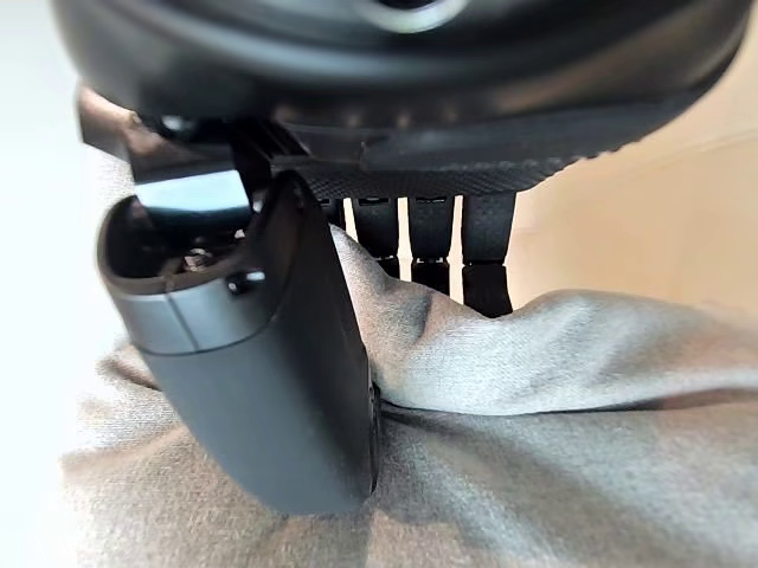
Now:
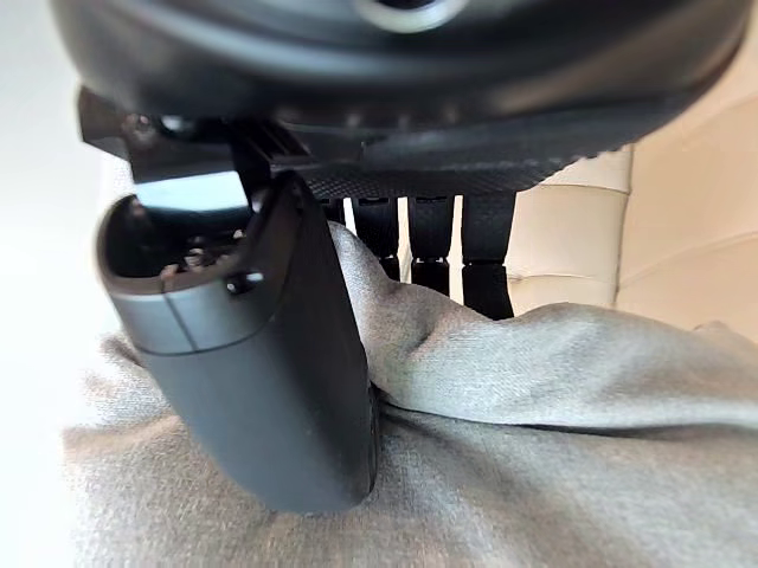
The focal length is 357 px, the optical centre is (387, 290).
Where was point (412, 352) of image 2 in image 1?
moved
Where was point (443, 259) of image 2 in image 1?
on the gripper
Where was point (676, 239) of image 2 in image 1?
hidden
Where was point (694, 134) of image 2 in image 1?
hidden
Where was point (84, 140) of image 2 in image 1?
on the gripper
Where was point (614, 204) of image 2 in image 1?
hidden
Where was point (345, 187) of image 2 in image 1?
on the gripper
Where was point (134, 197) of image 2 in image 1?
on the gripper
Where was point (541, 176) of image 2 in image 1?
on the gripper
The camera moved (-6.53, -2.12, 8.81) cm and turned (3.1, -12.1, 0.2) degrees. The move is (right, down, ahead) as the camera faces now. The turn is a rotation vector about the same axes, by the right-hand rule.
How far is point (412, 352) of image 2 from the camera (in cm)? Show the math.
In image 1: it moved, so can't triangulate
Depth by eye ≈ 8.4 cm
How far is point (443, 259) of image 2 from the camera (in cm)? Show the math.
In image 1: it moves with the camera, so can't triangulate
Depth by eye ≈ 13.0 cm
